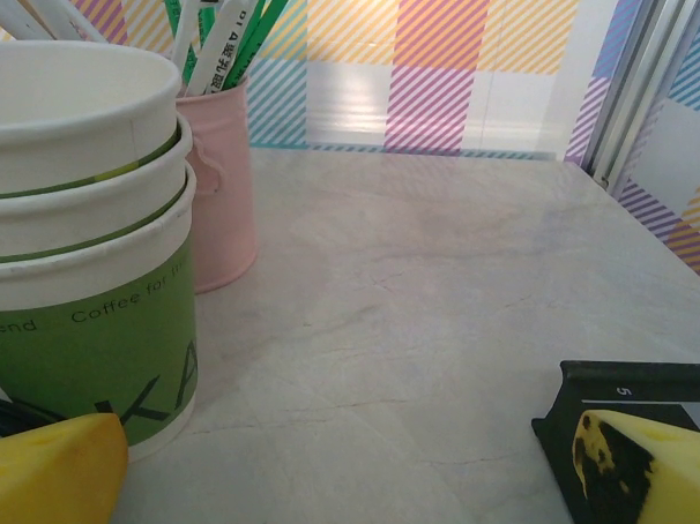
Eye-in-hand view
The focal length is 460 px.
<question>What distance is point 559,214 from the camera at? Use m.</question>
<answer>0.391 m</answer>
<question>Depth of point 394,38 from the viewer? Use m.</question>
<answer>0.453 m</answer>
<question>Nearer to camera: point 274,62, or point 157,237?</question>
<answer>point 157,237</answer>
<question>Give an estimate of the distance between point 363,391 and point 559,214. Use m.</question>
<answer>0.264 m</answer>
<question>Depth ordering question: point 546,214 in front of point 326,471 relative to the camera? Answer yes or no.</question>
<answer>no</answer>
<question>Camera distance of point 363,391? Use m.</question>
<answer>0.221 m</answer>
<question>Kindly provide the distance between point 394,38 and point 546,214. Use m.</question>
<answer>0.229 m</answer>
